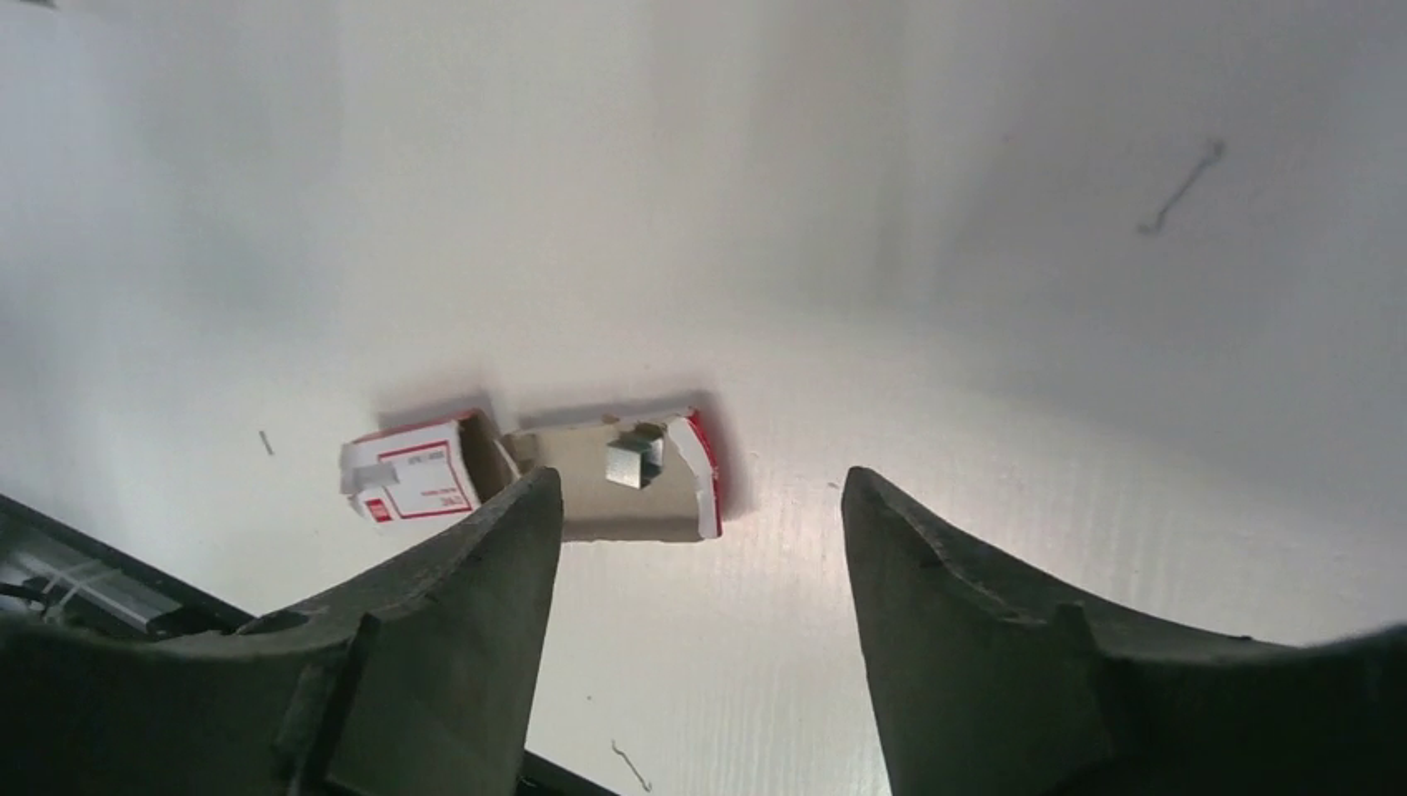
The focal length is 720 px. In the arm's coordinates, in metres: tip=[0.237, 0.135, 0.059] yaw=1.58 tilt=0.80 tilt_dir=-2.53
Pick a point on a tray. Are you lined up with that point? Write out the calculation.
Tray: at (583, 456)
Spot straight below the gripper: (800, 418)
Offset right in the image ≈ -0.074 m
Offset up in the image ≈ -0.023 m
Image right, in the arm's axes = (cos(yaw), sin(yaw)) = (cos(1.58), sin(1.58)) = (-0.009, 1.000)
Image up, in the arm's axes = (-sin(yaw), cos(yaw)) = (-1.000, -0.009)
Move = offset right × image right + offset up × image up = -0.074 × (-0.009, 1.000) + (-0.023) × (-1.000, -0.009) = (0.024, -0.074) m
Target = tip + move = (0.237, 0.135) + (0.024, -0.074) = (0.261, 0.061) m
Length of the move = √(0.024² + (-0.074)²) = 0.078 m
Lined up (within 0.02 m)? 0.078 ≥ 0.02, so no
